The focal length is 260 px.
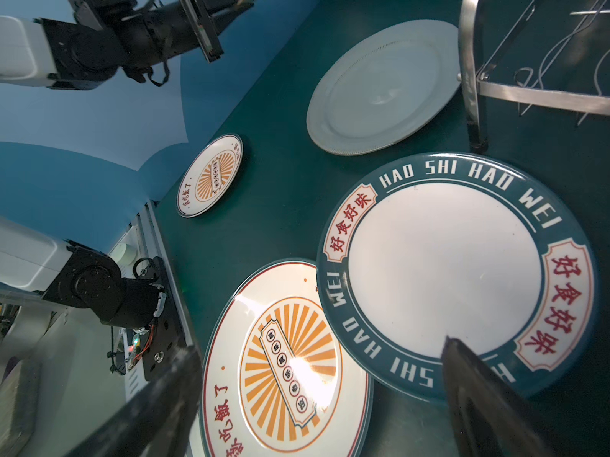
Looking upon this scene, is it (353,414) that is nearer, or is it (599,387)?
(599,387)

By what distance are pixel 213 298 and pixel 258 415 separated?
163 mm

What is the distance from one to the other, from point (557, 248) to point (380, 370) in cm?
15.0

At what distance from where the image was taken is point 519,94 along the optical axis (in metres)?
0.166

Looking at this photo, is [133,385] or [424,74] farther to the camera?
[133,385]

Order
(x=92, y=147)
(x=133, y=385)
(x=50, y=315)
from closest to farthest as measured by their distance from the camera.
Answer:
(x=133, y=385), (x=92, y=147), (x=50, y=315)

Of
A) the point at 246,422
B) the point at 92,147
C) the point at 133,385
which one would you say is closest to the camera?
the point at 246,422

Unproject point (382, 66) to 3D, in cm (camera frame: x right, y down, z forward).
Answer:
(11.5, -22.4, 35.9)

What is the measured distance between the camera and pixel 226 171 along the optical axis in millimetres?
497

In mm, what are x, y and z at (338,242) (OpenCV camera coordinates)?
(35, 12, 262)

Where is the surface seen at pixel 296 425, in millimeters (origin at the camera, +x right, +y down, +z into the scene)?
(-7, 164, 244)

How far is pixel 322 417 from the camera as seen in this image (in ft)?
0.767

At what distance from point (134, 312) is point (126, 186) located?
0.358 m

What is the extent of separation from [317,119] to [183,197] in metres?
0.320

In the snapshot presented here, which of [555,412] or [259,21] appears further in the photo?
[259,21]

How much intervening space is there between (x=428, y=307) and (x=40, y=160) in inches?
27.96

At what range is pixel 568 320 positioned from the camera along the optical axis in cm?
15.8

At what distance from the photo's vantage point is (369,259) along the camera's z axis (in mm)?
249

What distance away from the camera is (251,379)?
0.943ft

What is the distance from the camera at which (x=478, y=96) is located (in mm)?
198

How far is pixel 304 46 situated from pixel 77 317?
74.5 cm

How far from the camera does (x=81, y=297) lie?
1.092ft

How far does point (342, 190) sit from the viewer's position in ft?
1.073
